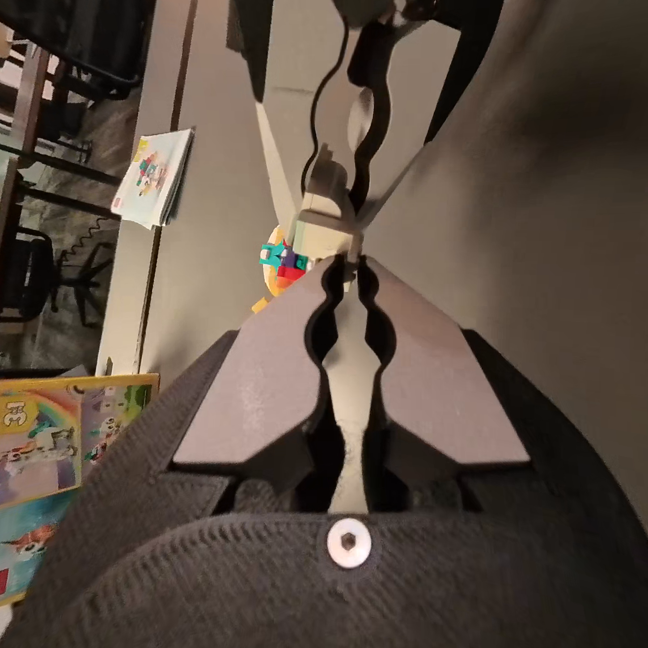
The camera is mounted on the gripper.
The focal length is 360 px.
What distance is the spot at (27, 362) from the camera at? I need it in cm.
463.4
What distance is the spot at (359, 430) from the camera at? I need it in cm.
23.6
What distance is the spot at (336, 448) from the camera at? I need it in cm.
24.6
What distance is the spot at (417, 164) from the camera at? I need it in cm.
21.6
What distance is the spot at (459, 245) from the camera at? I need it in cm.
19.4
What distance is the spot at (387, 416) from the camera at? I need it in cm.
7.3
